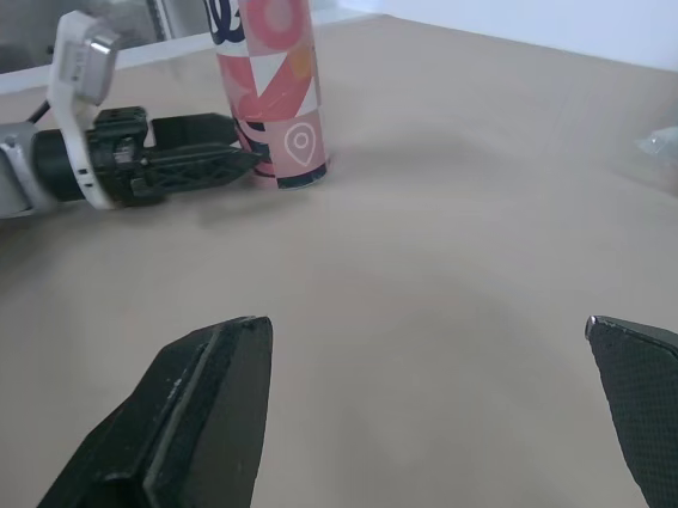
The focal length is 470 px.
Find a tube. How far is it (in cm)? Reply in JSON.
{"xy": [272, 89], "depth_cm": 30.4}
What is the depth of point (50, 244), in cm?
29.6
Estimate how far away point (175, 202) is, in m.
0.330
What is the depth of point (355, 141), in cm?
39.2
